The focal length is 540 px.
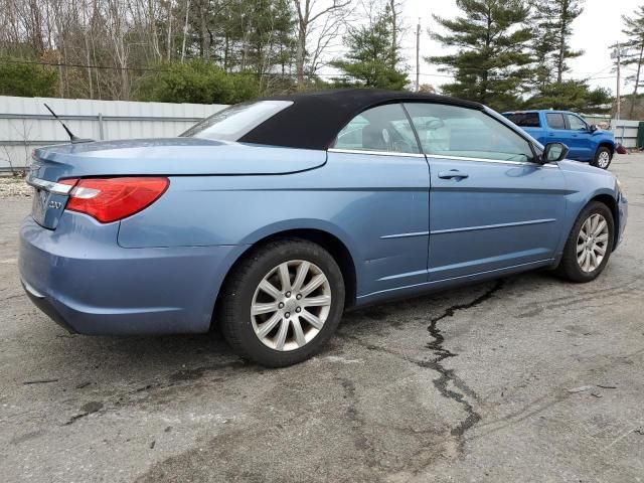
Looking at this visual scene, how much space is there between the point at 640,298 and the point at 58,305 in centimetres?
410

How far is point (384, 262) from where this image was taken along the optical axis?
10.6 feet

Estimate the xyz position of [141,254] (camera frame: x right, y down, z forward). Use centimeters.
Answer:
(-81, 6, 245)

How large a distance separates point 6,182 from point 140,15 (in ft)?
57.2

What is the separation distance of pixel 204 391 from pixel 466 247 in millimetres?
1918

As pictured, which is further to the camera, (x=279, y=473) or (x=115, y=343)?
(x=115, y=343)

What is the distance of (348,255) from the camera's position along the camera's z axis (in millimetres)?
3088

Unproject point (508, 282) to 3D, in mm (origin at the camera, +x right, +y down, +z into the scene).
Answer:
(1596, 348, 4652)

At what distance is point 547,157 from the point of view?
4.06 m

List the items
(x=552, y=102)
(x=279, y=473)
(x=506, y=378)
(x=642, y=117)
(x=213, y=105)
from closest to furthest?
(x=279, y=473), (x=506, y=378), (x=213, y=105), (x=552, y=102), (x=642, y=117)

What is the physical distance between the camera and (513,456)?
218cm

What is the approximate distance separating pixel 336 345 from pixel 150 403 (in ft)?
3.79

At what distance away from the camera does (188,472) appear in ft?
6.79

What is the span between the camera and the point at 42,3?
23.7 meters

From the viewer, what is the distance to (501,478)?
2047mm

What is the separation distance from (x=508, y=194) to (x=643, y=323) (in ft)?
4.10

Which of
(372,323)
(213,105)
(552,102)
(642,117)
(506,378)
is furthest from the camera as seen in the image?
(642,117)

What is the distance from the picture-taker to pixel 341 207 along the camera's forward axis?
2.96 metres

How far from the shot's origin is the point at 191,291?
2590 mm

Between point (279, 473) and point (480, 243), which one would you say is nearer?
point (279, 473)

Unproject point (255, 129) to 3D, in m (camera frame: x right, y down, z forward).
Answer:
(-0.38, -0.63, 3.06)

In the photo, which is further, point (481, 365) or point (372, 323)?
point (372, 323)

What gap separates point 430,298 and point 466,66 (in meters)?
34.3
